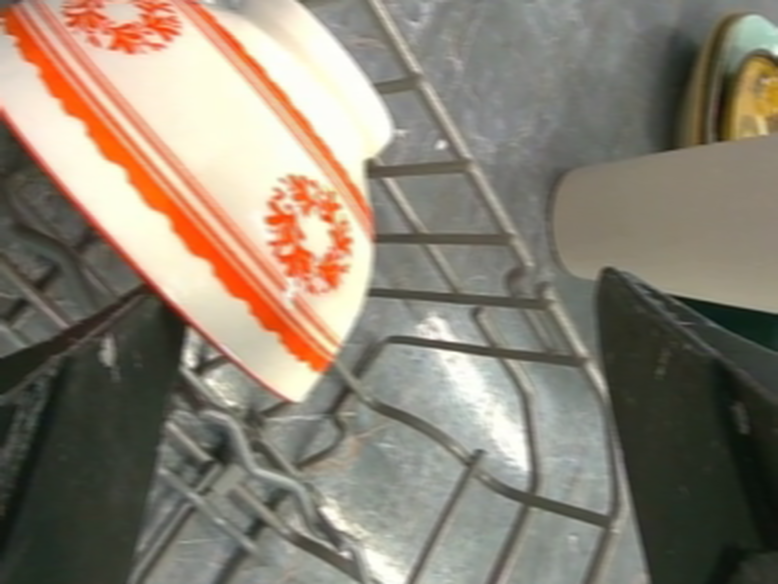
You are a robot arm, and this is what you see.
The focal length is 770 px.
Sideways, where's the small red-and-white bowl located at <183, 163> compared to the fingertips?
Left 1.4 inches
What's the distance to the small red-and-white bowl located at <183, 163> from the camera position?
~5.3 inches
